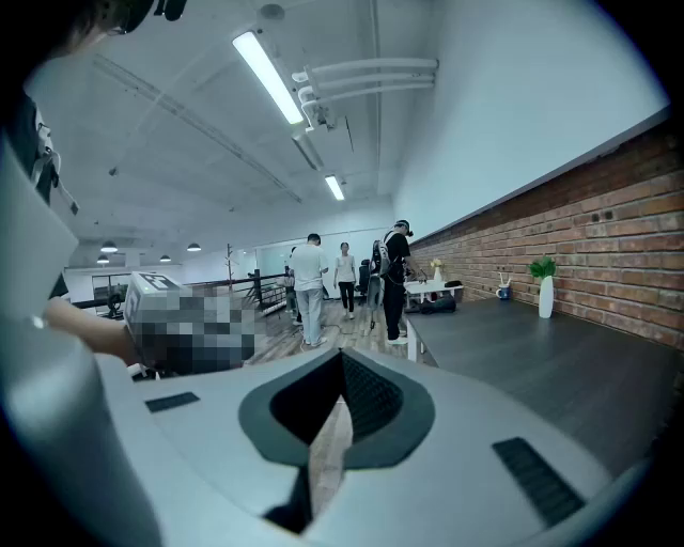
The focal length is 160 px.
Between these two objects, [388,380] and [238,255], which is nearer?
[388,380]

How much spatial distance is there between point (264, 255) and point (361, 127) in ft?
14.488

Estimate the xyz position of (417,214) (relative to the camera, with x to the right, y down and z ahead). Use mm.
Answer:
(1331, -961, 2628)

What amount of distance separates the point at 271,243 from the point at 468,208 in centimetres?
509.8

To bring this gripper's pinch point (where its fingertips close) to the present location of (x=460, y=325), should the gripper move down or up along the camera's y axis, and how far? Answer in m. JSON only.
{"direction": "down", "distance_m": 0.236}

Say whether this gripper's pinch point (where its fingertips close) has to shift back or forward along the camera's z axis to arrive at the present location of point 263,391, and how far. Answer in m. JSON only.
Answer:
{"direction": "back", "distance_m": 0.054}

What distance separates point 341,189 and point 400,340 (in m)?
3.576

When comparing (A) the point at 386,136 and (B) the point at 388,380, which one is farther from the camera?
(A) the point at 386,136

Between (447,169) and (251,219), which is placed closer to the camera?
(447,169)

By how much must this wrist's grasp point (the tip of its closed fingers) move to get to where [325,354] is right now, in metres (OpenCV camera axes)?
(-0.004, 0.004, -0.007)

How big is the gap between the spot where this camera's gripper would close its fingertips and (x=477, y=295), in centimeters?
179.4

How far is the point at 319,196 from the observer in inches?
188.97

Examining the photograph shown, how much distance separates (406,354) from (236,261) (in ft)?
17.213

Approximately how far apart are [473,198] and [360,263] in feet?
13.164

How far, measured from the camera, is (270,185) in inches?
151.24

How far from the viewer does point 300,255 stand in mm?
2186

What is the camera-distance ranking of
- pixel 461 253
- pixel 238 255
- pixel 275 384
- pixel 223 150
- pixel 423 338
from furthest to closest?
pixel 238 255
pixel 223 150
pixel 461 253
pixel 423 338
pixel 275 384

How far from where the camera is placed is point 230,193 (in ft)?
12.546

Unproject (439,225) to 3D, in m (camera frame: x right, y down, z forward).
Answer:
(1.224, -0.533, 1.810)

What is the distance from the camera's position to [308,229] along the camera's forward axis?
5059 millimetres

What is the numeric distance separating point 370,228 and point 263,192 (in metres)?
3.376

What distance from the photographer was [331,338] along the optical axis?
8.167ft

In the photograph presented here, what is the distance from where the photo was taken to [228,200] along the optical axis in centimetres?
412.2

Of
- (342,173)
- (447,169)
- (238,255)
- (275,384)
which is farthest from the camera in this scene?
(238,255)

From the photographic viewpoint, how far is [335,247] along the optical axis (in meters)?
5.090

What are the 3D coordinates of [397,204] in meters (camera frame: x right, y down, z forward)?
(1.496, -1.745, 4.111)

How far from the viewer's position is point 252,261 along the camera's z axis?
473.8cm
